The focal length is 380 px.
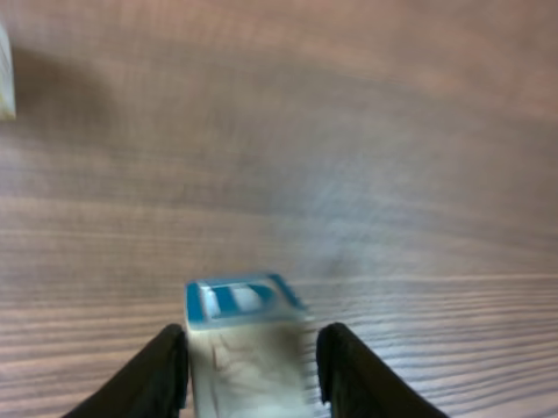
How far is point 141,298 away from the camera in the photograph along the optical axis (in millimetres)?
175

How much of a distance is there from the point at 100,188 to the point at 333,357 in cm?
12.6

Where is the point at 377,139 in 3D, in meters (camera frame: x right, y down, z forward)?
(0.058, -0.041, 0.228)

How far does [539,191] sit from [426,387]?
0.573 ft

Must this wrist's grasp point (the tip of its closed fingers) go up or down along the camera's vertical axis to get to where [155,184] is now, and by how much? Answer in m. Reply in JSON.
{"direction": "up", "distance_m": 0.046}

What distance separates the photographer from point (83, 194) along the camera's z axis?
16.0 centimetres

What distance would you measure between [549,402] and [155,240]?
1.219 feet

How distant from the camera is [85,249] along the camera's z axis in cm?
16.2

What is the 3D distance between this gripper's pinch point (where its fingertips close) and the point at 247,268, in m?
0.10

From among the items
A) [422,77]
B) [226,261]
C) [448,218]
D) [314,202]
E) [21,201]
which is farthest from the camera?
[448,218]

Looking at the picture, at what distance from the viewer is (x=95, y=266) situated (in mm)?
165

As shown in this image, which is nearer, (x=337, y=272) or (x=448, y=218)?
(x=337, y=272)

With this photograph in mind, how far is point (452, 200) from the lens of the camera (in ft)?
0.85

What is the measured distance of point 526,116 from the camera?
0.29m

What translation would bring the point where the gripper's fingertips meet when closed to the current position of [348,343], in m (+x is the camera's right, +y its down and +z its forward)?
(0.021, -0.006, -0.015)

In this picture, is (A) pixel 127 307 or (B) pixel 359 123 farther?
(B) pixel 359 123

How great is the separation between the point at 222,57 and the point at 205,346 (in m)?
0.14

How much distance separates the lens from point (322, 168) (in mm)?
213

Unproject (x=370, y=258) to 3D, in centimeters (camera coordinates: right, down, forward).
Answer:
(5.5, 3.0, 23.4)

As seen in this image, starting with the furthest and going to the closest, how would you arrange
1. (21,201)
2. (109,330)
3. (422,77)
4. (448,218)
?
(448,218) > (422,77) > (109,330) > (21,201)

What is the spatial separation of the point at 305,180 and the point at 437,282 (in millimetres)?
127

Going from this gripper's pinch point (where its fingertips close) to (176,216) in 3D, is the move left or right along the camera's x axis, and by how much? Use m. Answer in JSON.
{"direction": "left", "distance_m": 0.043}

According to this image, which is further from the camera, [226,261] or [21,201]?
[226,261]

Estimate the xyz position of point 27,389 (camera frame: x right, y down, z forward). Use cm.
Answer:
(-11.0, 7.9, 15.7)

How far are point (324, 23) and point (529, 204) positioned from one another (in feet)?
0.71

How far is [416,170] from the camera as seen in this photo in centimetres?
24.4

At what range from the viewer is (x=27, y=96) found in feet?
0.48
